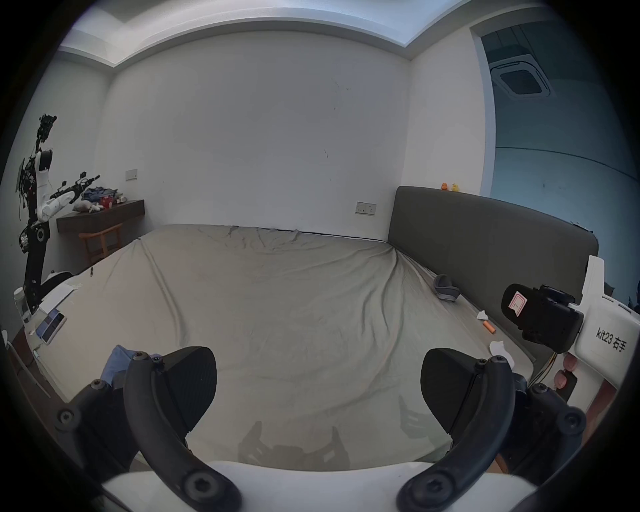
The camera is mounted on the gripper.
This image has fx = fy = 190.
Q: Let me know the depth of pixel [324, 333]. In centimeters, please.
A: 50.9 cm
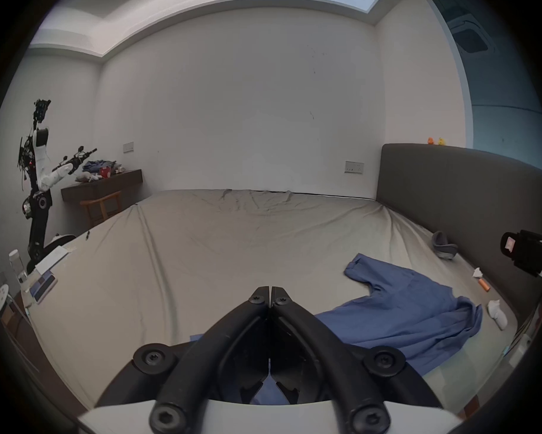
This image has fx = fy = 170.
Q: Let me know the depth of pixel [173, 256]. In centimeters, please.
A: 50.8 cm
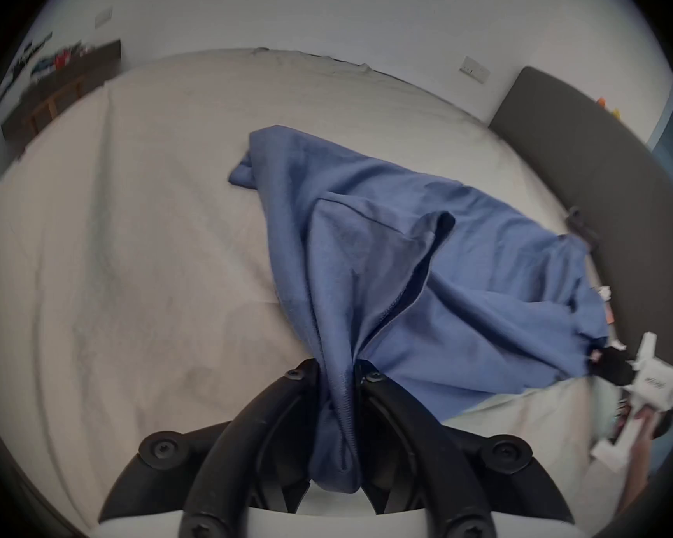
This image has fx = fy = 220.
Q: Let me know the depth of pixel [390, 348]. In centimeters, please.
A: 12.3 cm
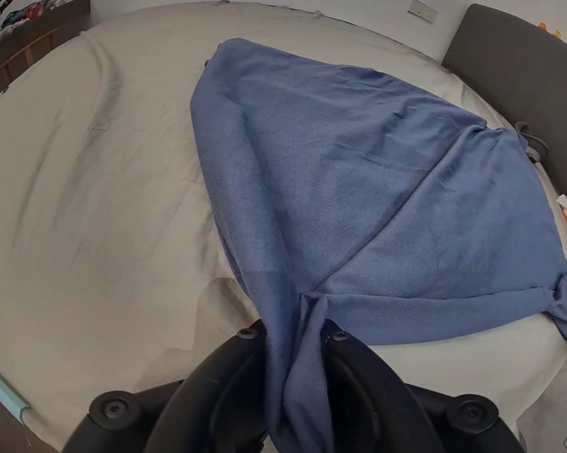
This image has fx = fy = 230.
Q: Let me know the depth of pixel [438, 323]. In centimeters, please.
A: 12.8 cm
